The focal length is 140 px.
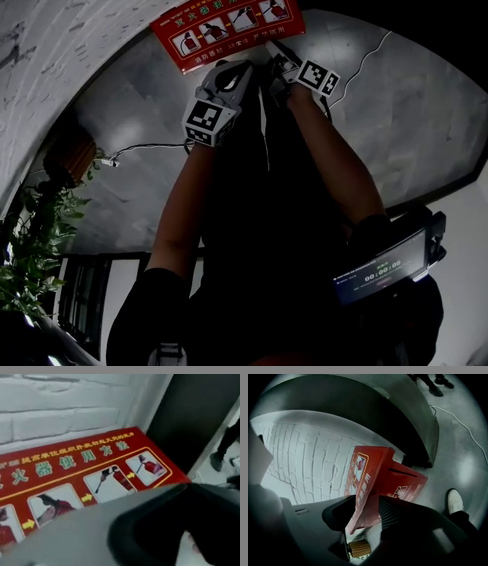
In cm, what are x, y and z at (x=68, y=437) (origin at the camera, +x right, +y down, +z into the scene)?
(-11.8, -6.5, 33.1)

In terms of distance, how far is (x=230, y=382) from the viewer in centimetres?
21.9

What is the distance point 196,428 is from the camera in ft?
1.12

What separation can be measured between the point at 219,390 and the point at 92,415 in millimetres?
324

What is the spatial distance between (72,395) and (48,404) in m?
0.04

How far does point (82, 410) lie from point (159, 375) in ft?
0.72

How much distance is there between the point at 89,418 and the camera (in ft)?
1.05

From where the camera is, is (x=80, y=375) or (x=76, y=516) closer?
(x=76, y=516)

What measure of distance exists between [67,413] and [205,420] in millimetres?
338

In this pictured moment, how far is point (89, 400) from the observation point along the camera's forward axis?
283 mm

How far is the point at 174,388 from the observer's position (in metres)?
0.33

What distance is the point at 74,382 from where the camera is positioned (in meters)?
0.23

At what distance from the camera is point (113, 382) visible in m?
0.27

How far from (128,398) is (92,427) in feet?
0.37

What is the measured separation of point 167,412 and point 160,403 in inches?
1.52

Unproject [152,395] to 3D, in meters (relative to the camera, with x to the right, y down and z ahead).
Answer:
(0.081, -0.208, 0.360)

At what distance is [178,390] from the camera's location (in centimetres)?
32.5

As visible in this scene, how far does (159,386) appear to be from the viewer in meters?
0.34

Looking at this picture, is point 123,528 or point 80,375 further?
point 80,375

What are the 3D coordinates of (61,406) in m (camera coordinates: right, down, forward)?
(-0.118, -0.109, 0.260)
